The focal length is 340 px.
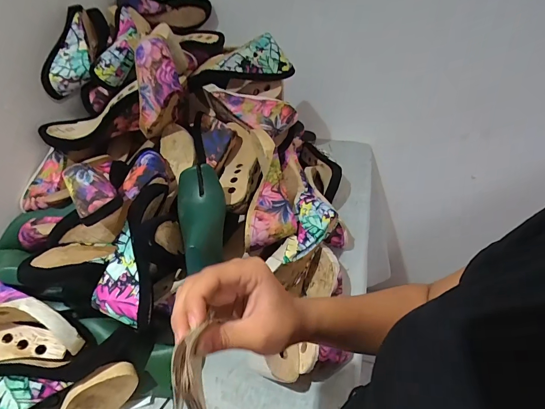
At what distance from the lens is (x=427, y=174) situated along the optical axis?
984 mm

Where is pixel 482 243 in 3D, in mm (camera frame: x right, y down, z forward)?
(696, 128, 1112)

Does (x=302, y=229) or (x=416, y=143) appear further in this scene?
(x=416, y=143)

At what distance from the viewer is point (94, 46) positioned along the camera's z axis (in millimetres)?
699

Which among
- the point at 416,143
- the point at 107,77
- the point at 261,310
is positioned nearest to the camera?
the point at 261,310

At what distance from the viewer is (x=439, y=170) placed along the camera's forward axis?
0.97 metres

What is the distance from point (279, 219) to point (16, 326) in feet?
1.48

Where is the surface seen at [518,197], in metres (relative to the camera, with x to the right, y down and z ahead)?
(0.762, -0.022, 1.040)

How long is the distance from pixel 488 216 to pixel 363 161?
0.49 m

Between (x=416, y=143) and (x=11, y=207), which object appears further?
(x=416, y=143)

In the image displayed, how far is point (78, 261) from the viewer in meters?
0.50

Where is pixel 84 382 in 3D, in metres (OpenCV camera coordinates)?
(-0.251, 0.237, 0.447)

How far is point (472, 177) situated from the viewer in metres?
0.99

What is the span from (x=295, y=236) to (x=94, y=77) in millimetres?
492

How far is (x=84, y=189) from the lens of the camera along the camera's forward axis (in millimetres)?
466

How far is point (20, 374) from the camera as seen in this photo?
17.58 inches

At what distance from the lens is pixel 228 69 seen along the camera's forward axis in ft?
2.29

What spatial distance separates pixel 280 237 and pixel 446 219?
75.7cm

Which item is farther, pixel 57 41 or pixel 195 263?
pixel 57 41

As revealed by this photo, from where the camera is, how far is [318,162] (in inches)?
33.29

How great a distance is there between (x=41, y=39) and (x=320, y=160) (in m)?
0.63

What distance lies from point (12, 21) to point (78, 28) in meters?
0.11

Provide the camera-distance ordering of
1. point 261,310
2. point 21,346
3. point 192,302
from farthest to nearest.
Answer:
point 21,346, point 261,310, point 192,302
